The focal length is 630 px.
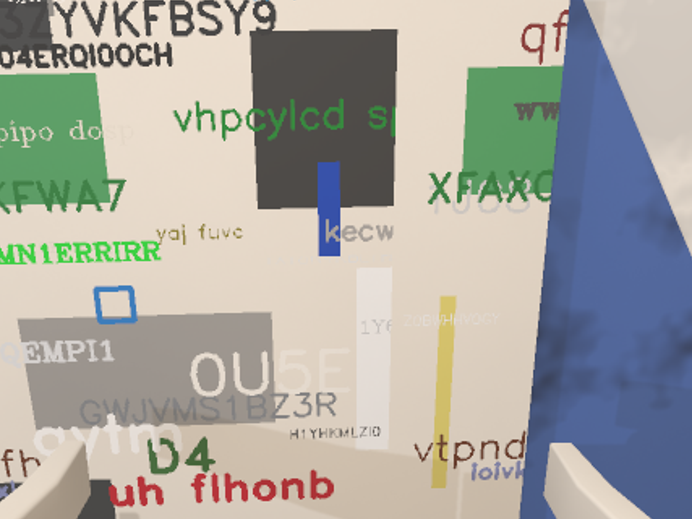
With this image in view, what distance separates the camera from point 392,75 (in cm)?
14.4

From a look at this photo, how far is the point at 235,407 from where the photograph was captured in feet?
0.538

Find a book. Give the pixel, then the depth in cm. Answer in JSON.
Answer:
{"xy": [252, 302], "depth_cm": 15.6}

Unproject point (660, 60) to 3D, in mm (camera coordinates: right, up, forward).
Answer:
(82, 52, 169)

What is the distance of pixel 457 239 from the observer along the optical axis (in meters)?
0.156

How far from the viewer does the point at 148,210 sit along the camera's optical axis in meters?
0.148

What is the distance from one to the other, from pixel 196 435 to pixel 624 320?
0.127 meters

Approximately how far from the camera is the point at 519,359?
167 millimetres

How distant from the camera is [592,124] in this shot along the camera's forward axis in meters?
0.171

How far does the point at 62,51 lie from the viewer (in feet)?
0.448

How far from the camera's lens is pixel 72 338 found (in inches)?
6.10

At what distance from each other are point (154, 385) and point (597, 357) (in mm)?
128

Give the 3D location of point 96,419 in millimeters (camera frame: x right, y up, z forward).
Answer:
(-66, -42, 162)
